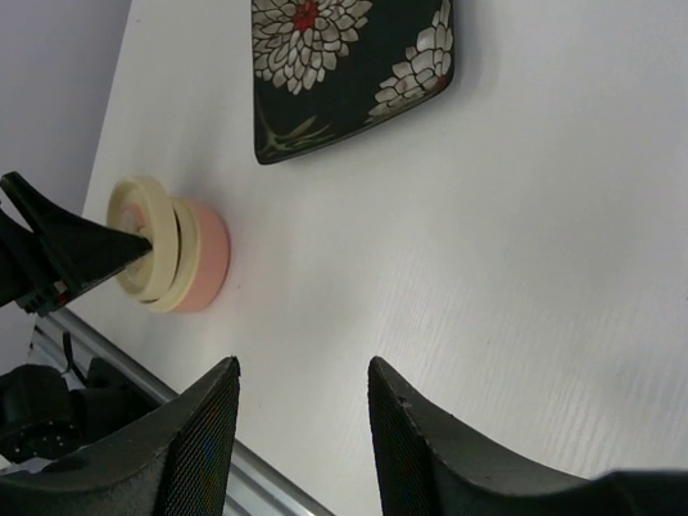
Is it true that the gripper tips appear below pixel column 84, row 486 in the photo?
no
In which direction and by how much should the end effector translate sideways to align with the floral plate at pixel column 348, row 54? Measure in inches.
right by 1.3
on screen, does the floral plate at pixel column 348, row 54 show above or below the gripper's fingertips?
above
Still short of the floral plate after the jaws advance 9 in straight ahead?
yes
